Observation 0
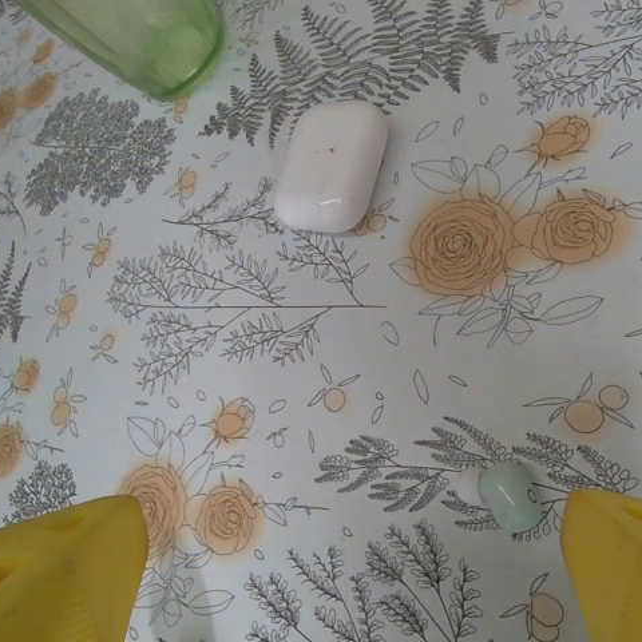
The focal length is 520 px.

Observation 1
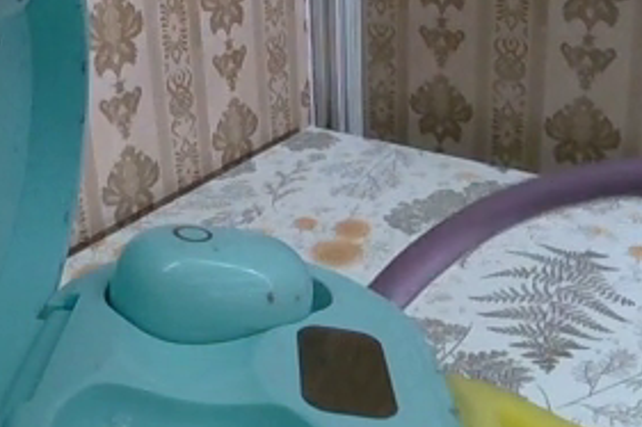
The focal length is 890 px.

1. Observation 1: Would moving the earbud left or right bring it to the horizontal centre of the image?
Right.
